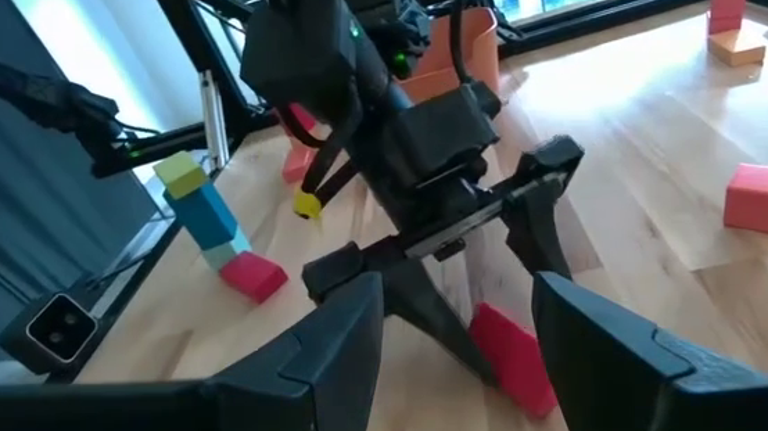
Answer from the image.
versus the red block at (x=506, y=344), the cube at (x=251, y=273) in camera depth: farther
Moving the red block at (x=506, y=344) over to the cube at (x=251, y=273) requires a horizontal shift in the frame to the left.
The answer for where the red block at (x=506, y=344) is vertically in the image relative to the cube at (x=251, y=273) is down.
